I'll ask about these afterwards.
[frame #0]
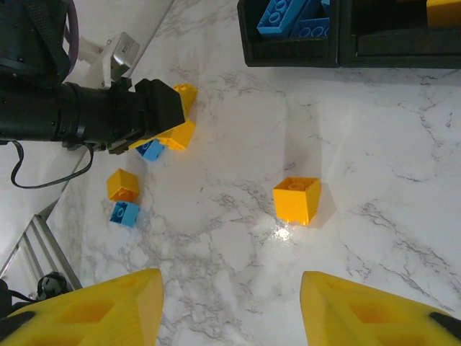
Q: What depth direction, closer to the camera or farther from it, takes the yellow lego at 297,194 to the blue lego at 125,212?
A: farther
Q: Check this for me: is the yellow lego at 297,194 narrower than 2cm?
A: no
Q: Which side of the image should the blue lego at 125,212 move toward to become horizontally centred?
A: right
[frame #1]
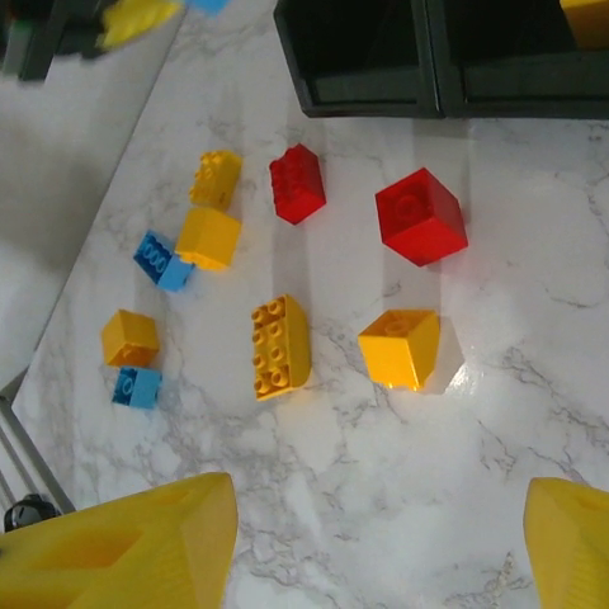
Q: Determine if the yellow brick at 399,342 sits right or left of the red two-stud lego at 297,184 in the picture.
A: right
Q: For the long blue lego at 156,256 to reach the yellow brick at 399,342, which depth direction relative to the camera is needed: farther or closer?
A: closer
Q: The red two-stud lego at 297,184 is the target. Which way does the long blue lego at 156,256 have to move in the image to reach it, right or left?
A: right
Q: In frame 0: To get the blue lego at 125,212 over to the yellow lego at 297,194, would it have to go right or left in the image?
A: right
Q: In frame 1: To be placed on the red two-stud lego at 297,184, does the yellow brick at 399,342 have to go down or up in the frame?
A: up
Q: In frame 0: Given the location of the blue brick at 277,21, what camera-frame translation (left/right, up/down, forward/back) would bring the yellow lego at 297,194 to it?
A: 0.3cm to the left; 18.6cm up; 7.4cm forward
